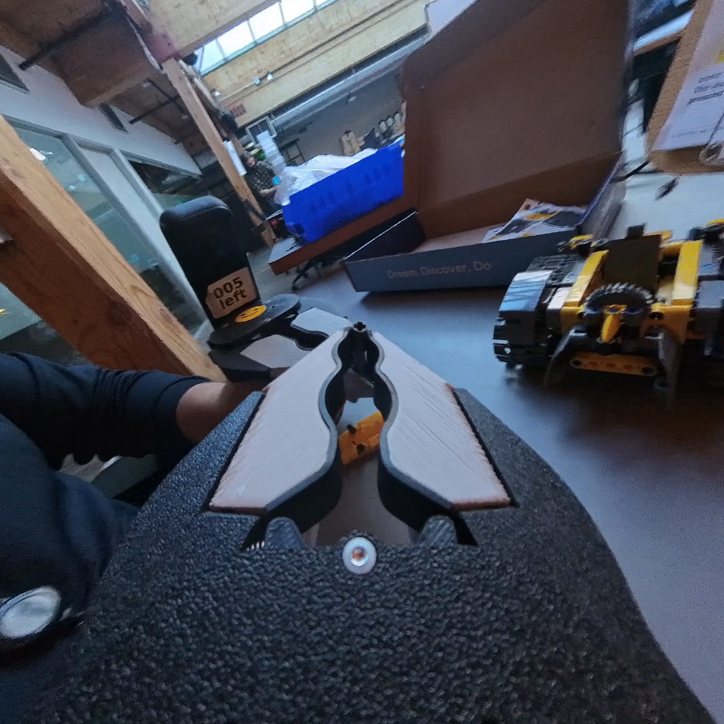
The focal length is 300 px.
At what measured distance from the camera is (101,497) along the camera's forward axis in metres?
0.29

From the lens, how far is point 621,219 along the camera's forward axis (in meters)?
0.37

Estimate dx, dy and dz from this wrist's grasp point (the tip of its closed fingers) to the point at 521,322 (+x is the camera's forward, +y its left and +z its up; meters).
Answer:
(0.060, -0.112, 0.014)

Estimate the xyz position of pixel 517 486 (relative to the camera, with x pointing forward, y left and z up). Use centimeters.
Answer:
(6.8, -3.5, -2.8)

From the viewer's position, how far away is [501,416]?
0.22m

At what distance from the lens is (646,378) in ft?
0.65

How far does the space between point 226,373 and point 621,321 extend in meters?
0.23

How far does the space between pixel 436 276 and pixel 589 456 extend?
278mm

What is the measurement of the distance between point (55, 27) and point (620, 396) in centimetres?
604.2

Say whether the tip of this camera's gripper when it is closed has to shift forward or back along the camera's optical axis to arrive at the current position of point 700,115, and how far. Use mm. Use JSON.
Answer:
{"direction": "forward", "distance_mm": 104}

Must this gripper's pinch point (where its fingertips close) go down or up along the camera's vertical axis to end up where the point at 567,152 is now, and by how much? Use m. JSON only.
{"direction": "up", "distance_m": 0.275}

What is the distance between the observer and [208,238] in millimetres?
206

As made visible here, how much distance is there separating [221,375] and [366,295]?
2.423ft

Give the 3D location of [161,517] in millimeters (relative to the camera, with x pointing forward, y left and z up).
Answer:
(61, 40, -31)

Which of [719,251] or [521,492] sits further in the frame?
[719,251]

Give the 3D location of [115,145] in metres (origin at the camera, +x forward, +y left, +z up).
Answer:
(4.185, 3.395, 2.985)

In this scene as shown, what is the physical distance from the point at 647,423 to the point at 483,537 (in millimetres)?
187

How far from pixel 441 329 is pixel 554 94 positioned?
38.4 cm

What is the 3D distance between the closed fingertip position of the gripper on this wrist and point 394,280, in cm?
31.7

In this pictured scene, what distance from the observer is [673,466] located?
6.16 inches

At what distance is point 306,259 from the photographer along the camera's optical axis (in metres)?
0.73

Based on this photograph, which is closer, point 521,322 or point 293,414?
point 293,414

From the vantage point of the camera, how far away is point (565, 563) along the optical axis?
0.178ft

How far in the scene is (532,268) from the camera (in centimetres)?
26.9

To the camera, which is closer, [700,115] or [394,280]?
[700,115]

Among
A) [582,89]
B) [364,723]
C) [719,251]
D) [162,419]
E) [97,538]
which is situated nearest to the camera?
[364,723]

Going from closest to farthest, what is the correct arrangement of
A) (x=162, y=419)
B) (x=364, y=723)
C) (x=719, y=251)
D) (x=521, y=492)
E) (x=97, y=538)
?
(x=364, y=723) → (x=521, y=492) → (x=719, y=251) → (x=97, y=538) → (x=162, y=419)
